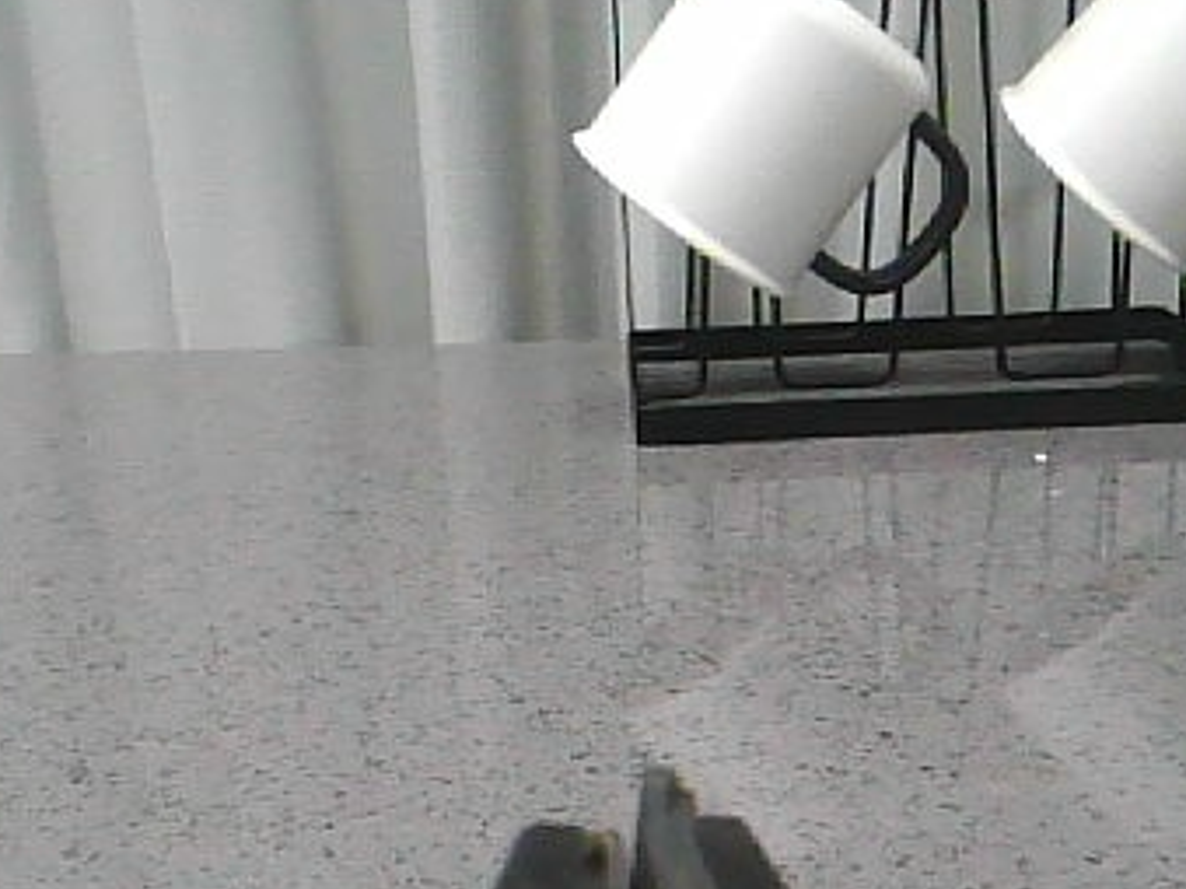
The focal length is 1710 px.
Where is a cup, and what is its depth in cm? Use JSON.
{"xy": [764, 106], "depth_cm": 54.1}
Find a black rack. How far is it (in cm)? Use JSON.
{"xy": [949, 362], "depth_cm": 71.0}
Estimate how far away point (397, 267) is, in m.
0.803
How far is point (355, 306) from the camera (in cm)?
81.1
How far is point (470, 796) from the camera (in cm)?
36.2
